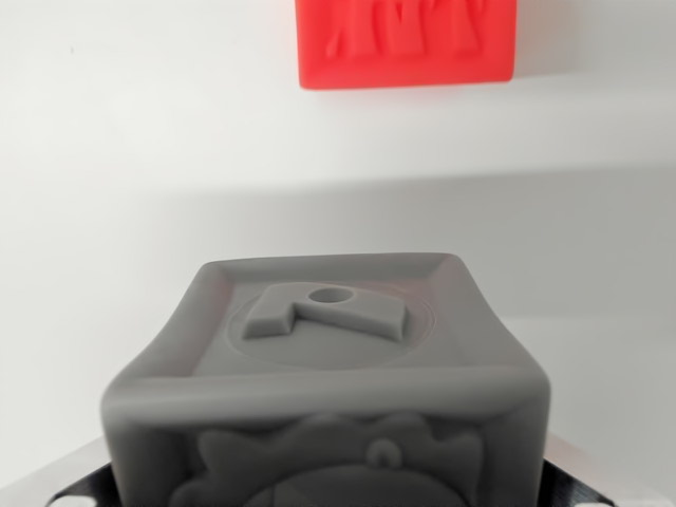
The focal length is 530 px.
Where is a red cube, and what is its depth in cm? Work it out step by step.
Location: (355, 42)
Edge pixels: (298, 44), (514, 44)
Apparent size = 514 - 298 = 216 px
True size ≈ 5.4 cm
Distance from the camera = focal length · true size / apparent size = 530 · 5.4 / 216 = 13.2 cm
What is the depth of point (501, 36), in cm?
13.2
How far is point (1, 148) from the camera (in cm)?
19.1
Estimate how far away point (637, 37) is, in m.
0.18
